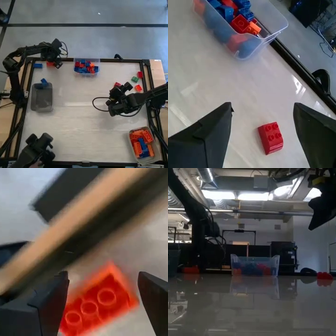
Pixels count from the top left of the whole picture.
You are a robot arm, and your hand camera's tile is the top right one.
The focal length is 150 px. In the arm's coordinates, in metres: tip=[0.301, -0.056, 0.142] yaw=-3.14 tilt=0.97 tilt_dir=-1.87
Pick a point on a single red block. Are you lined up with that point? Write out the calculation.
Single red block: at (269, 137)
Spot straight below the gripper: (215, 144)
Gap right in the picture ≈ 0.088 m
Gap up in the picture ≈ 0.016 m
Picture right, in the arm's axes = (cos(yaw), sin(yaw)) = (cos(-3.14), sin(-3.14)) = (-1.000, -0.002)
Picture up, in the arm's axes = (-sin(yaw), cos(yaw)) = (0.002, -1.000)
Move = gap right × picture right + gap up × picture up = 0.088 × (-1.000, -0.002) + 0.016 × (0.002, -1.000) = (-0.088, -0.016) m
Target = tip + move = (0.301, -0.056) + (-0.088, -0.016) = (0.213, -0.072) m
Distance to move = √((-0.088)² + (-0.016)²) = 0.089 m
Lined up (within 0.02 m)? 0.089 ≥ 0.02, so no
